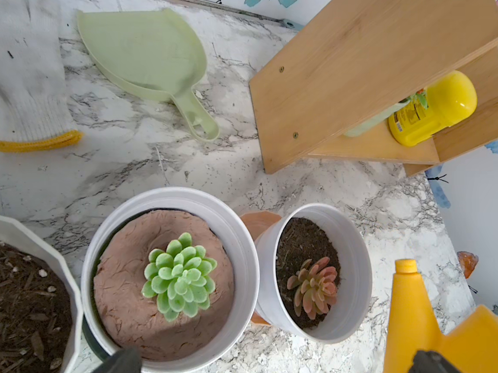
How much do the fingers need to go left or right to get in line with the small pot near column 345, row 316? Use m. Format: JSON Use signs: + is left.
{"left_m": -0.076}
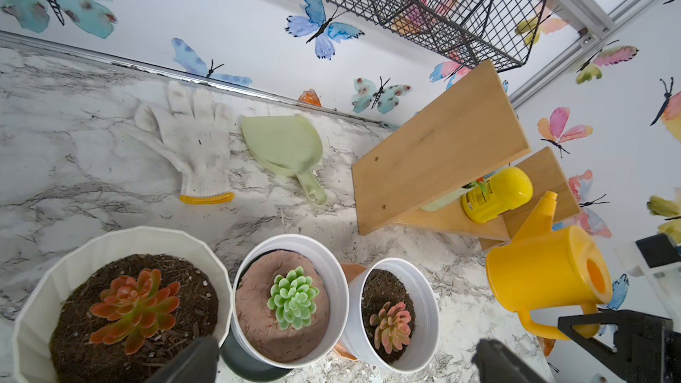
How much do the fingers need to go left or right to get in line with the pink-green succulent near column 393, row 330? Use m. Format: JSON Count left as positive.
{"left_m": -0.060}
